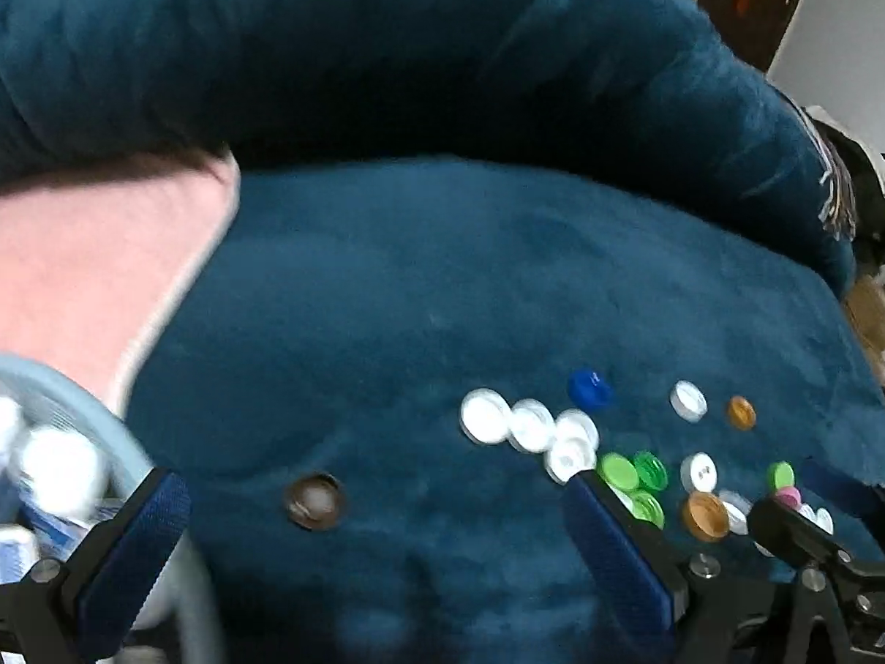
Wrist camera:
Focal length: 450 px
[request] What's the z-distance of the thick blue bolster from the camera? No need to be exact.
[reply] approx. 309 mm
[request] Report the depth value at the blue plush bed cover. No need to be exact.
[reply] approx. 344 mm
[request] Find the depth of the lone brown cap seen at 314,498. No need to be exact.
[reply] approx. 223 mm
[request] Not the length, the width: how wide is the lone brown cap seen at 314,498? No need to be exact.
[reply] approx. 30 mm
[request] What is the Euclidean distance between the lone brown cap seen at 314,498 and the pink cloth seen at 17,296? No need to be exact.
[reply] approx. 293 mm
